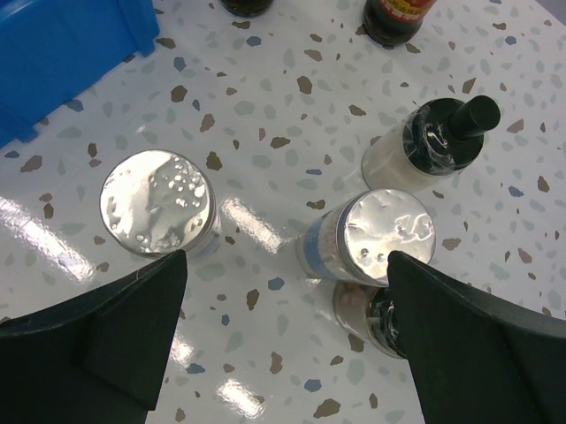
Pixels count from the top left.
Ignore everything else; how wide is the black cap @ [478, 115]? Around 0.9in, I'd say.
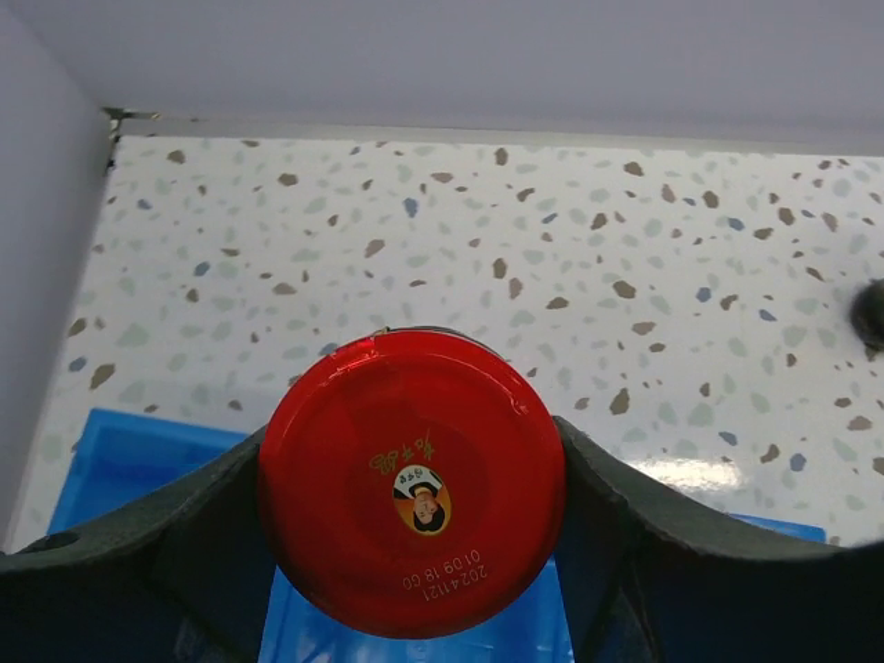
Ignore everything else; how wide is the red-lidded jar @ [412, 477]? Around 2.6in, I'd say.
